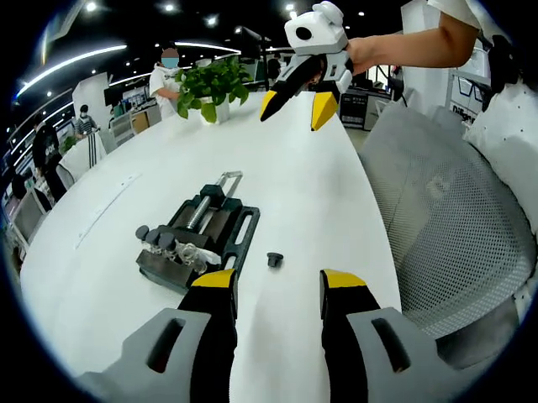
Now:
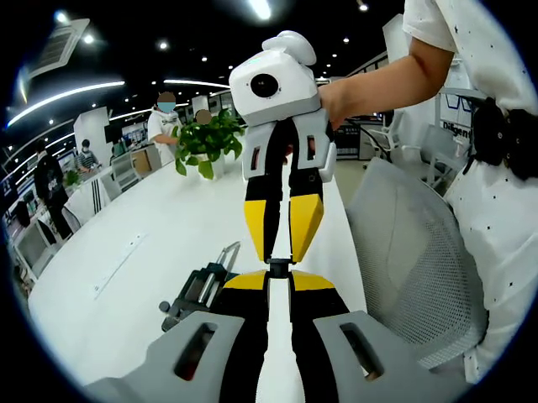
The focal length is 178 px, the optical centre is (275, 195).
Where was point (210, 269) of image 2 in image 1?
[205, 190]
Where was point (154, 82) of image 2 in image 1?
[157, 45]
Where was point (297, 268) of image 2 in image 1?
[306, 199]
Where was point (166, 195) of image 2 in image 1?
[164, 140]
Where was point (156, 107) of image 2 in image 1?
[159, 63]
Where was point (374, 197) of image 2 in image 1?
[389, 138]
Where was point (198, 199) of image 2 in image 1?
[198, 140]
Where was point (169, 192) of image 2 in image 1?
[168, 137]
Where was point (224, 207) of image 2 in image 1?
[225, 145]
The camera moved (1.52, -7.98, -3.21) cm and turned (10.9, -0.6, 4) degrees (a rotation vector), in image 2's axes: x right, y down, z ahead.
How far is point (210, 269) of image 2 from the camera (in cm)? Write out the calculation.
Same point in image 1: (205, 190)
Lens distortion: too large to triangulate
Depth ≈ 27.2 cm
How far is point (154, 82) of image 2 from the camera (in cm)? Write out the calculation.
Same point in image 1: (157, 45)
Lens distortion: too large to triangulate
Depth ≈ 369.2 cm
